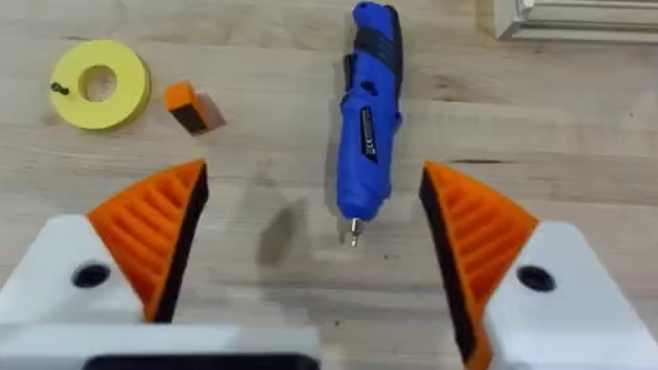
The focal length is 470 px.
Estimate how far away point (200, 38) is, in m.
0.470
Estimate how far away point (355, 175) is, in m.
0.398
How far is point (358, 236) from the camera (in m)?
0.416
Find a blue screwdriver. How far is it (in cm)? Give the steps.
Position in the image: (374, 63)
Opposite edges: (364, 223), (377, 4)
Size in the image = √((377 - 364)² + (223 - 4)²) = 219 px
Actual size ≈ 20.2 cm
Distance = focal length × actual size / size in the image = 470 × 20.2 / 219 = 43.4 cm
